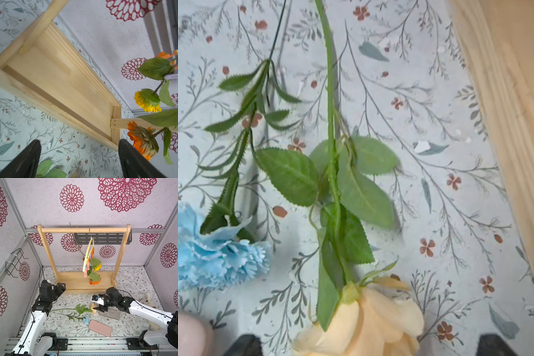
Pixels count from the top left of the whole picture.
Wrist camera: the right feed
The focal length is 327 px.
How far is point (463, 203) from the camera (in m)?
0.288
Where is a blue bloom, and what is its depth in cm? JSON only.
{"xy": [202, 253], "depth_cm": 18.2}
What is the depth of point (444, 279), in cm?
25.9
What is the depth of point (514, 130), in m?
0.282
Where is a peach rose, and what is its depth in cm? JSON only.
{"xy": [361, 353], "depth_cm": 17.7}
